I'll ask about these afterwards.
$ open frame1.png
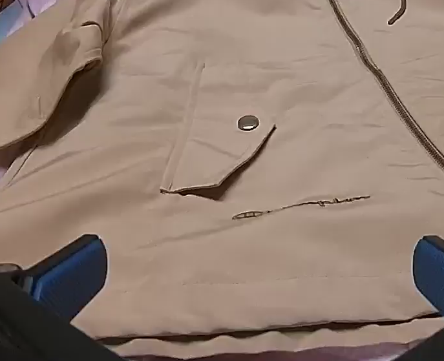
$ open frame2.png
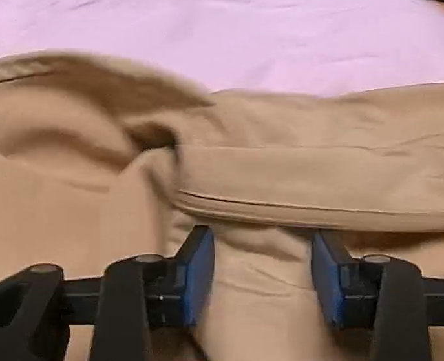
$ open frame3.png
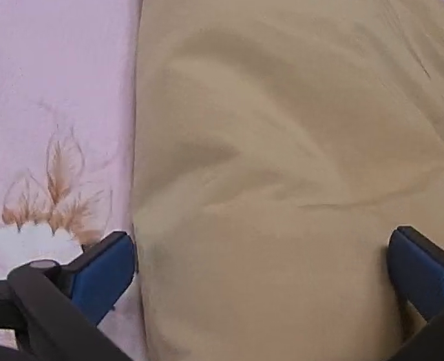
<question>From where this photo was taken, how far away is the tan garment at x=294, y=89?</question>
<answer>180 mm</answer>
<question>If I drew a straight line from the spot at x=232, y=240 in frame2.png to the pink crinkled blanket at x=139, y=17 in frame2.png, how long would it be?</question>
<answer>163 mm</answer>
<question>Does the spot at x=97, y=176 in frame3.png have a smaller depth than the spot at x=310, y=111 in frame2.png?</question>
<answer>No</answer>
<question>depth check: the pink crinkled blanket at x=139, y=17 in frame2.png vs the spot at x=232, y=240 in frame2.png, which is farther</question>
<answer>The pink crinkled blanket at x=139, y=17 in frame2.png</answer>
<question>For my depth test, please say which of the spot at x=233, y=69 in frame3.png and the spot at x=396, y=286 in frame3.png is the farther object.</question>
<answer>The spot at x=233, y=69 in frame3.png</answer>
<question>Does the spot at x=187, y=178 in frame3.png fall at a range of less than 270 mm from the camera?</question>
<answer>Yes</answer>
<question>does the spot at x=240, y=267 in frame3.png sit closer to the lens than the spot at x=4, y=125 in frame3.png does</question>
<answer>Yes</answer>
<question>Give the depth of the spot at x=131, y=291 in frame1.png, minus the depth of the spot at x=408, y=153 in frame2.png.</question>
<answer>53 mm</answer>
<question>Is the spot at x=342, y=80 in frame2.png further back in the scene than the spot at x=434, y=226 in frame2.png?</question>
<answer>Yes</answer>
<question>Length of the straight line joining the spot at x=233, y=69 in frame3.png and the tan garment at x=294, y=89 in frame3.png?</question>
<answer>25 mm</answer>
